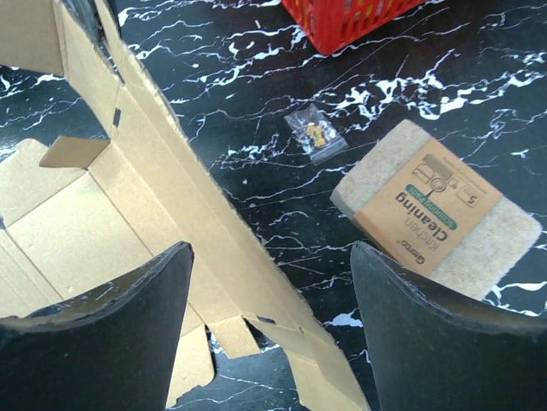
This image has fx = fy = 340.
How far are pixel (193,192) and pixel (224,26) from each other? Use millimeters. Tell me briefly. -> In the real scene, pixel (193,192) and pixel (224,26) are separated by 292mm, point to point.
Estimate the camera's range to pixel (396,252). Use millimeters. Tell me briefly. -> In this image, the depth of pixel (396,252) is roughly 278mm.
From this vantage point, how far off is pixel (155,109)? Use millimeters. Tell me briefly. -> Seen from the camera, pixel (155,109) lies at a depth of 157mm.
Checking: how far is pixel (518,170) from my camera right now? Use millimeters. Tell me briefly. -> The z-distance from the camera to pixel (518,170) is 335mm.
Along the viewing direction, how far away is pixel (464,208)? Use millimeters. Tell me briefly. -> From the lens, pixel (464,208) is about 279mm away.
